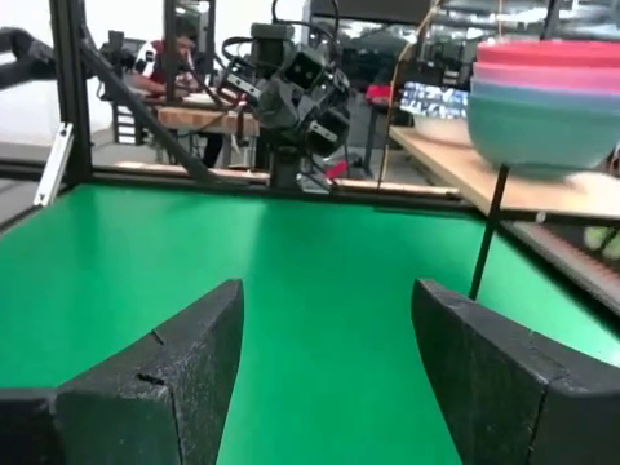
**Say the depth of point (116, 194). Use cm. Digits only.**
71.4

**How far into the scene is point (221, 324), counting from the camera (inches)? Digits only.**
3.2

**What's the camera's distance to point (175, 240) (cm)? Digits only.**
55.8

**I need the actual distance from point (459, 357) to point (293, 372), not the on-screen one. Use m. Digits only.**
0.276

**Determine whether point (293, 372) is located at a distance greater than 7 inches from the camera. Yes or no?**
Yes.

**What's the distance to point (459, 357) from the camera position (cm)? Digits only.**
8.4

